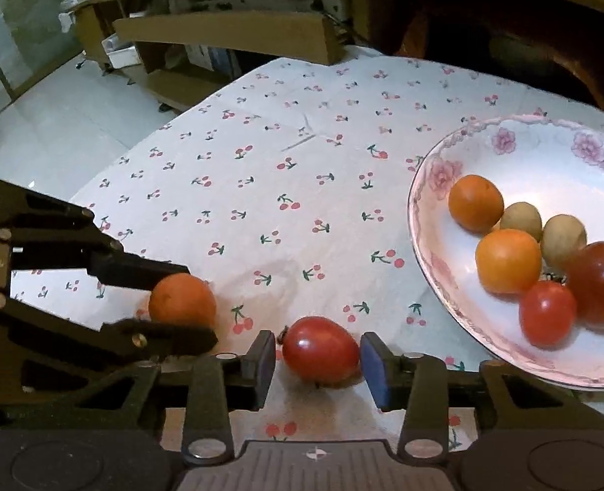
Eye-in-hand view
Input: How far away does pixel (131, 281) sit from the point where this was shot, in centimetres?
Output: The depth is 17.5 centimetres.
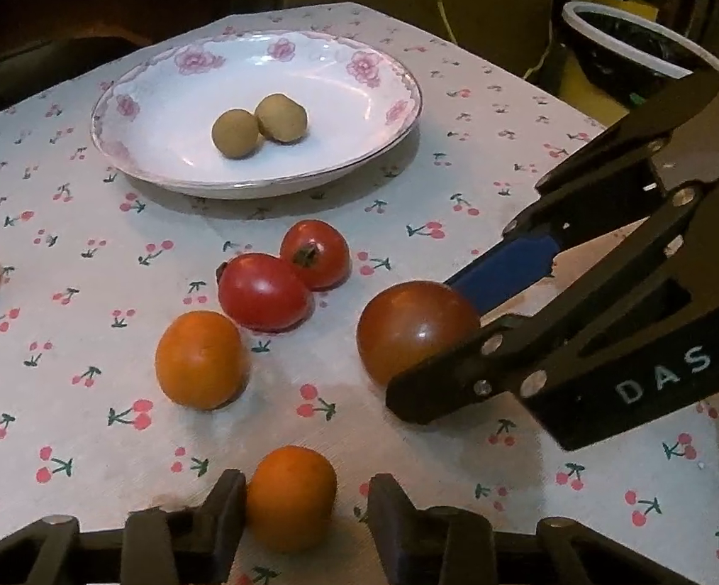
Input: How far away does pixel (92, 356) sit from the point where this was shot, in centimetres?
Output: The depth is 19.0 centimetres.
